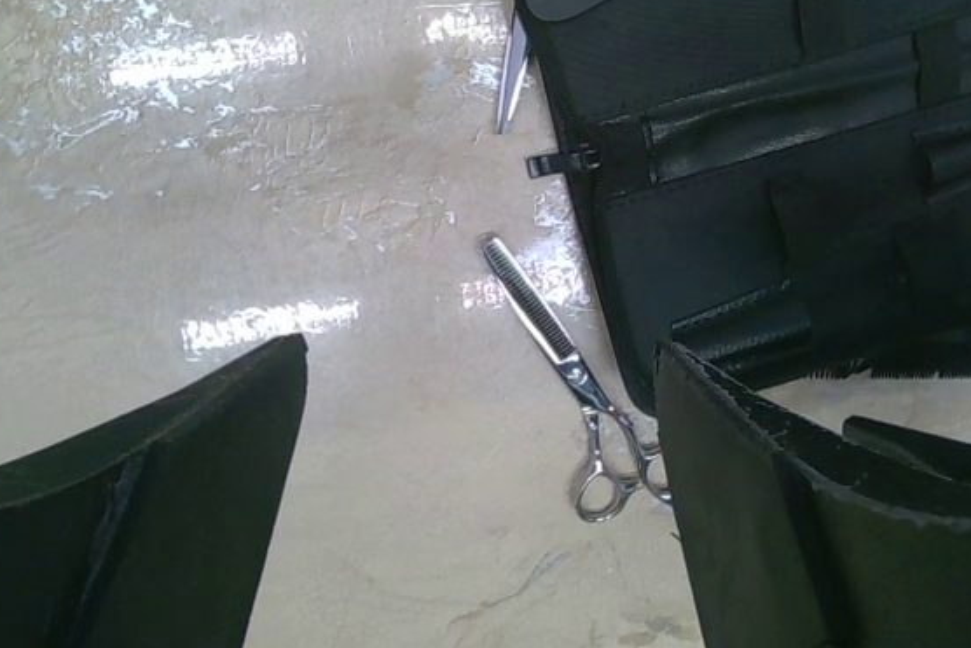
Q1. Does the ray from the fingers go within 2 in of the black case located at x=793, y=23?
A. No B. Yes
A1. A

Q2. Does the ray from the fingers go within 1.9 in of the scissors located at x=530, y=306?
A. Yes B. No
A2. B

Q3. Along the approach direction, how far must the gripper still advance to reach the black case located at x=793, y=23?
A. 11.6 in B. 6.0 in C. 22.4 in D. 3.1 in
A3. B

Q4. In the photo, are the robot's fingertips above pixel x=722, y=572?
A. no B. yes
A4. B

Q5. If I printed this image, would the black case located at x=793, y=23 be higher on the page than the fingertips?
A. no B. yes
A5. B

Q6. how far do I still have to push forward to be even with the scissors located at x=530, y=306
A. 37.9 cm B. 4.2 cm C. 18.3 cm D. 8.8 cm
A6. D

